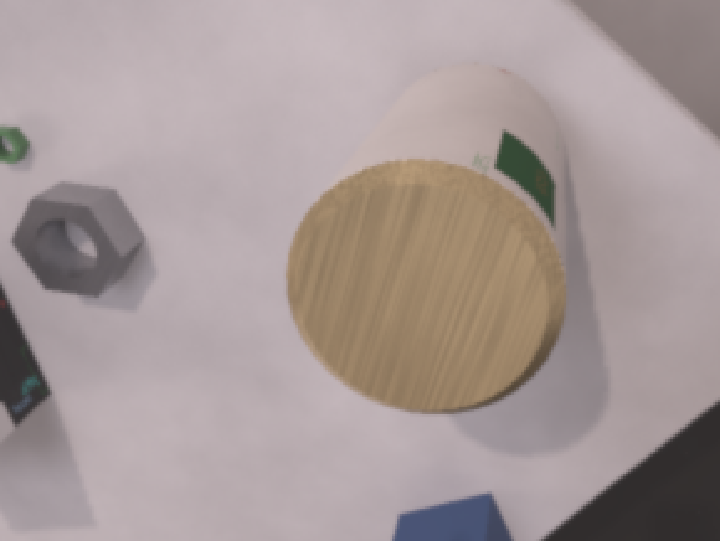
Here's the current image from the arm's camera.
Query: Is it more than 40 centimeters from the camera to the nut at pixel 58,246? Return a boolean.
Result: false
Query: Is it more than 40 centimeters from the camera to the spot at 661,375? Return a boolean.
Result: false
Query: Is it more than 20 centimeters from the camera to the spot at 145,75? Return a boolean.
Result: true
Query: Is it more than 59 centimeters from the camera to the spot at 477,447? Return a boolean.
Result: false
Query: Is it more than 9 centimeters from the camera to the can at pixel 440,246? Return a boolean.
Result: true
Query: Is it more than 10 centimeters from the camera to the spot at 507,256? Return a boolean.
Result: true
